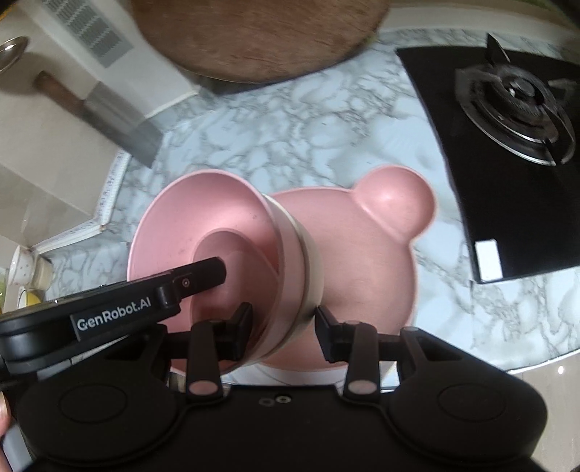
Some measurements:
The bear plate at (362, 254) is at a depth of 9.3 in.
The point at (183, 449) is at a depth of 1.5 in.
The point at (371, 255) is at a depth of 9.1 in.
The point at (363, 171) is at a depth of 11.7 in.
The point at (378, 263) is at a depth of 8.9 in.
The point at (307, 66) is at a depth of 14.9 in.
